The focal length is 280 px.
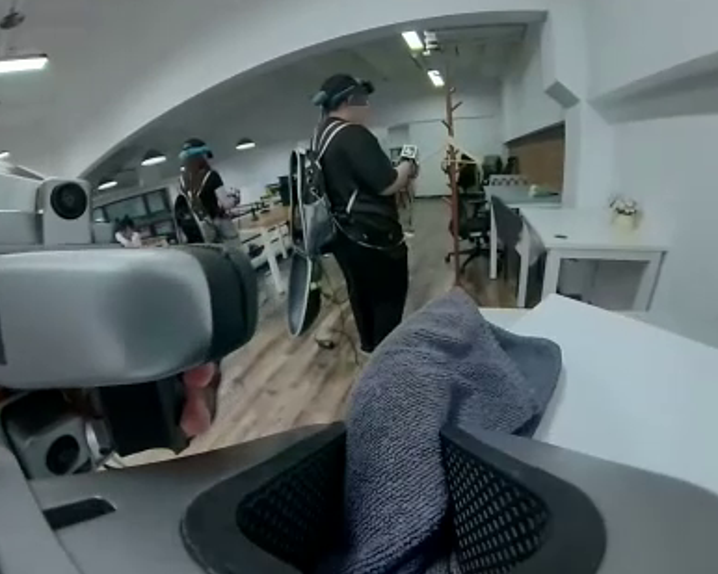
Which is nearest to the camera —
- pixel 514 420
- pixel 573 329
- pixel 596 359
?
pixel 514 420

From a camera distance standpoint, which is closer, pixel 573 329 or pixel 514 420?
pixel 514 420

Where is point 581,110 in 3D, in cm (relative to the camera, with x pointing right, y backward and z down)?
(134.0, -125.3, -111.8)

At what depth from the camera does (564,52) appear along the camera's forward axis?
1150 millimetres

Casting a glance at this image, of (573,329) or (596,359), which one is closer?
(596,359)

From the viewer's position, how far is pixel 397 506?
73 mm

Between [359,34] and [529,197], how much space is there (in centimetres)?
181.2

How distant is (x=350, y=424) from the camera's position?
97 millimetres

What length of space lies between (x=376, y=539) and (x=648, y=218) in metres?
1.697

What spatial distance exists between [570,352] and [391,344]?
0.443 feet

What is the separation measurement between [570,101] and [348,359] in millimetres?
2267

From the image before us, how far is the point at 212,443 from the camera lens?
52.00 inches

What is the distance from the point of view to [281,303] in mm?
2661

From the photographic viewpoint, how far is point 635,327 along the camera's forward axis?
0.505 feet

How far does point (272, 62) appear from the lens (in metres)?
1.930

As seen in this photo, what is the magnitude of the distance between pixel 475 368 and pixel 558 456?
56 millimetres

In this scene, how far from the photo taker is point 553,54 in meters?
1.216

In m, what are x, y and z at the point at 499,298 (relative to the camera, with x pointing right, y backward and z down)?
(1.131, -2.094, 0.090)

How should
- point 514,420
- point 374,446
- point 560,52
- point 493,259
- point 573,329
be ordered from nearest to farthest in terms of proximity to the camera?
point 374,446 → point 514,420 → point 573,329 → point 560,52 → point 493,259

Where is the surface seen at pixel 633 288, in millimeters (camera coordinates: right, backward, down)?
(1419, -1066, 6)

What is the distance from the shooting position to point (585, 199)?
145.5 centimetres

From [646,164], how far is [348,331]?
208.9cm

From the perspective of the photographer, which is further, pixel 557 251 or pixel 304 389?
pixel 304 389
